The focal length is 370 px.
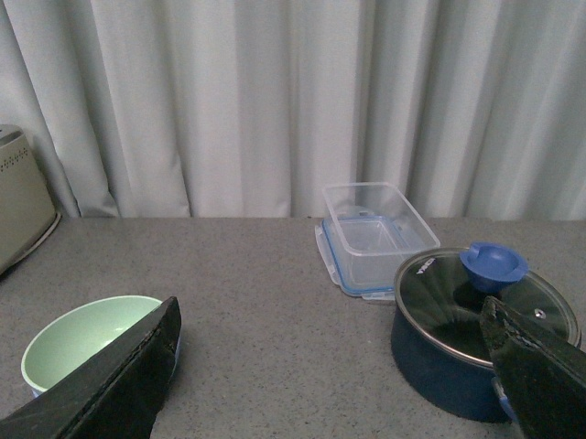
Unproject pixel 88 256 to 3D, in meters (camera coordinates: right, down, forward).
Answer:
(-0.334, 0.053, 0.591)

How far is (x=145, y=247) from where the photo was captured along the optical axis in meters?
0.609

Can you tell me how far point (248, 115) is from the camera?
0.589 m

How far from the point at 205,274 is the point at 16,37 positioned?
1.402 feet

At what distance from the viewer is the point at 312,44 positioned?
552mm

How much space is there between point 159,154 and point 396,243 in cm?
42.6

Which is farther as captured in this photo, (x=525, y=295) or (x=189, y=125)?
(x=189, y=125)

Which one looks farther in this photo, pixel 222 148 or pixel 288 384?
pixel 222 148

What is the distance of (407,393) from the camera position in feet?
1.227

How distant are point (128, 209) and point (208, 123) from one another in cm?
24.5

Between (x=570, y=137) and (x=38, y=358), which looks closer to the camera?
(x=38, y=358)

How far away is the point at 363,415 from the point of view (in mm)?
355

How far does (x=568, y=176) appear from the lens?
662 mm

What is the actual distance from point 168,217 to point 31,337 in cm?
30.5

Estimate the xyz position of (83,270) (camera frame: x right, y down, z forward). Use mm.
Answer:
(-323, 71, 558)

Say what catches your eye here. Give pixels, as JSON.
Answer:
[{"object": "lidded pot", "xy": [476, 330]}]

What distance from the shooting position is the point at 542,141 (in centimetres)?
60.8

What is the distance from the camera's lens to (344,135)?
0.617m
